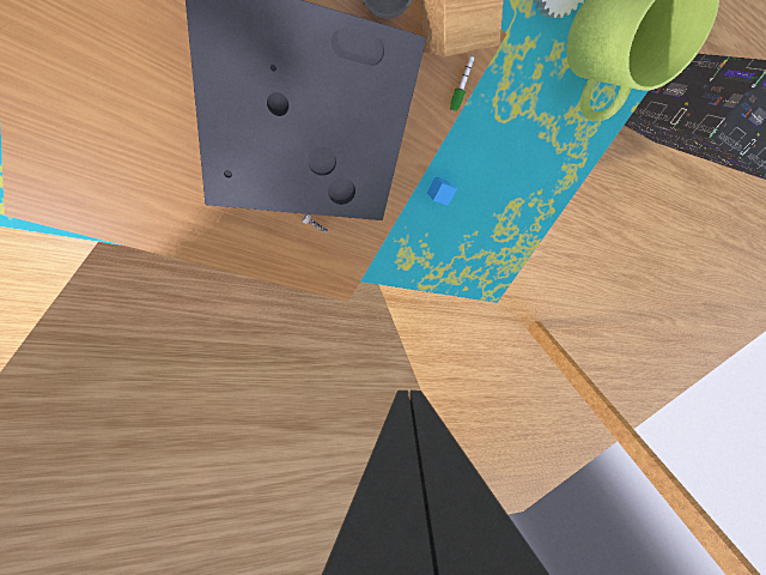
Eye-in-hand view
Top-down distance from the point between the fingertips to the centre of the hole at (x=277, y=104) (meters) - 0.036 m
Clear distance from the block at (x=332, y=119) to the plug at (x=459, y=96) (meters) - 0.053 m
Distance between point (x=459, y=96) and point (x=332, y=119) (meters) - 0.140 m
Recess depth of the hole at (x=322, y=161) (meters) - 0.006 m
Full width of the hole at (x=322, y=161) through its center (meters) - 0.029 m
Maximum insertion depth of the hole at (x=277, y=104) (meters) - 0.024 m
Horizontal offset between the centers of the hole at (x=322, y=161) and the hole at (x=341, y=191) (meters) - 0.038 m
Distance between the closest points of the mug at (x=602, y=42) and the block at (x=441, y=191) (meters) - 0.158 m
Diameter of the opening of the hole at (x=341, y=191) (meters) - 0.031 m
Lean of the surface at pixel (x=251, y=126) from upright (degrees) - 90°
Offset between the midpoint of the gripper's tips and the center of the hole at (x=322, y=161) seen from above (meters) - 0.032 m
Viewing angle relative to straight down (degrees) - 42°
